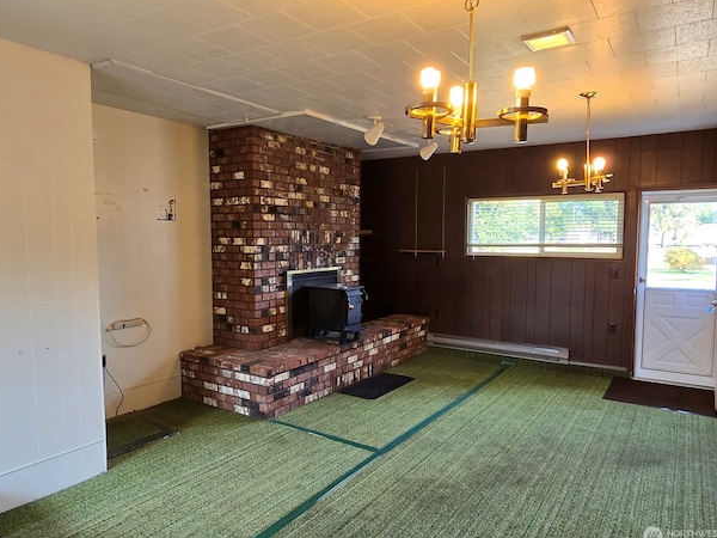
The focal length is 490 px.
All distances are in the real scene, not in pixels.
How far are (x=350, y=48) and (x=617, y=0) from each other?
132 centimetres

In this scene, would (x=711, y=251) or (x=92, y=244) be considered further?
(x=711, y=251)

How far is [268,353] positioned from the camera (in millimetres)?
4553

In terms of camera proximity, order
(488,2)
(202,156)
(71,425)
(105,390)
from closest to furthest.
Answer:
(488,2) < (71,425) < (105,390) < (202,156)

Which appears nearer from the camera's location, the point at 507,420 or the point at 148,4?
the point at 148,4

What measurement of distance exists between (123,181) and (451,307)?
4.17 metres

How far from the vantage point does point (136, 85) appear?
344 centimetres

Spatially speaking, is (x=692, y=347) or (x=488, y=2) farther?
(x=692, y=347)

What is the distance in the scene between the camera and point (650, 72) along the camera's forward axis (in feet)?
10.3

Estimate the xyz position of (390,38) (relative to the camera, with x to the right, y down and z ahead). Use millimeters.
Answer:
(167, -1216, 2593)

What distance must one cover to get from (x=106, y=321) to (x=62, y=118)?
5.91 feet

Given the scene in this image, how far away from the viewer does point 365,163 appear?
7243 mm

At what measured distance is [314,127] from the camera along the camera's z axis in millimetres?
4668

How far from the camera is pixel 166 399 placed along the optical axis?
450 cm

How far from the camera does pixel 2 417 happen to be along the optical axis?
269 cm

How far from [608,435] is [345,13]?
350cm

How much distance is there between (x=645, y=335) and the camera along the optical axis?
17.5ft

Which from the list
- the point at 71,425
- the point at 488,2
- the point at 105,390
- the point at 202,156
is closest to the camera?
the point at 488,2

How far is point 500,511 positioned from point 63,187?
314 centimetres

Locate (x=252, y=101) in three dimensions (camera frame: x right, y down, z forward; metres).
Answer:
(-0.83, -1.31, 3.82)

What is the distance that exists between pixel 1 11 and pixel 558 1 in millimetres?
2570

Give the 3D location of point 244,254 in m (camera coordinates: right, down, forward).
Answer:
(-1.10, -0.14, 4.70)

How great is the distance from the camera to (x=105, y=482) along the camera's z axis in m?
3.02
